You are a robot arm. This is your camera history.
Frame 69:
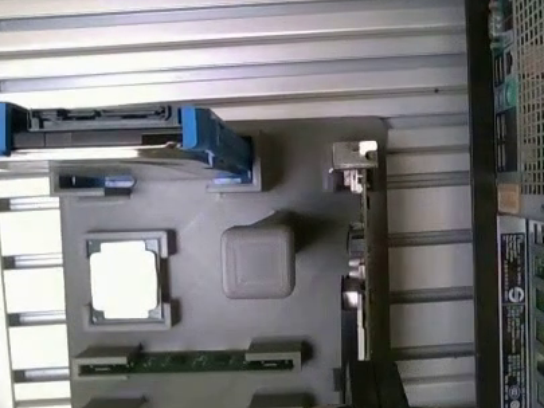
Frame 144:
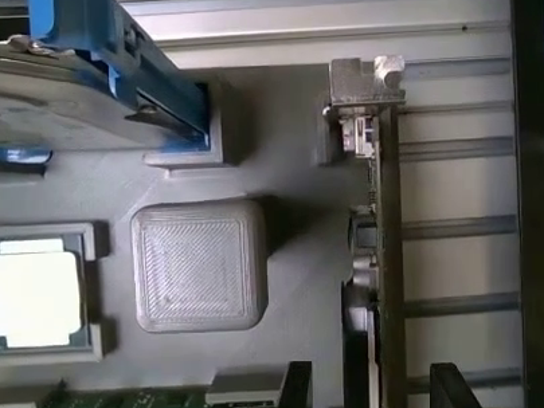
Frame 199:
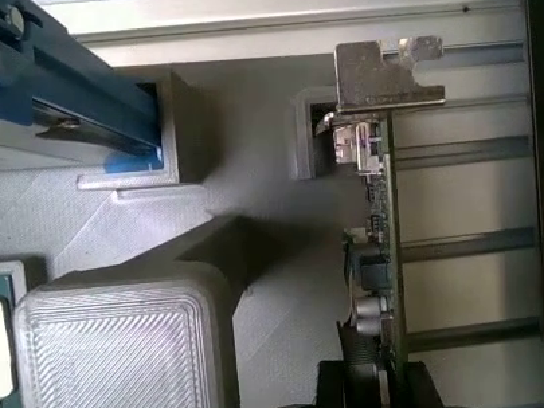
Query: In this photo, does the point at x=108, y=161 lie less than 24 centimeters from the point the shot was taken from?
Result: Yes.
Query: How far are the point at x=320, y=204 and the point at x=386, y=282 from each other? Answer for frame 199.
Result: 7.5 centimeters.
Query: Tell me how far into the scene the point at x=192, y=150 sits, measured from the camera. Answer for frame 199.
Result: 19.5 centimeters.
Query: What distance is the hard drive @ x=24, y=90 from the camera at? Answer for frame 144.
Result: 13.4 centimeters.
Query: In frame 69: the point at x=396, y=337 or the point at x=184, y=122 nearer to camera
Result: The point at x=184, y=122.
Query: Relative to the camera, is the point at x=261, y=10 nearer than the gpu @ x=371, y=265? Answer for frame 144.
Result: No.
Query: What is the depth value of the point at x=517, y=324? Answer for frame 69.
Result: 32.7 centimeters.
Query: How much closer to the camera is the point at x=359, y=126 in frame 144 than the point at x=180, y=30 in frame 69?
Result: 18.7 centimeters.
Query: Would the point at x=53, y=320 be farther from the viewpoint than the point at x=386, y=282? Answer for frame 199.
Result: No.
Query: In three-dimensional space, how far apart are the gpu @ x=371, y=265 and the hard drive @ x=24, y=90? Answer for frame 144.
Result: 11.4 centimeters.
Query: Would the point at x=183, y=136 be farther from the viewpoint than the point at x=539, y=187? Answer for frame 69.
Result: No.
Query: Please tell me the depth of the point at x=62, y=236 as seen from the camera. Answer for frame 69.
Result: 36.9 centimeters.
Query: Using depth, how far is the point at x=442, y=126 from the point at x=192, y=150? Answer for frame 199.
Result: 10.2 centimeters.
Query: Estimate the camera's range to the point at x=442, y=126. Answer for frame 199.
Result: 21.5 centimeters.
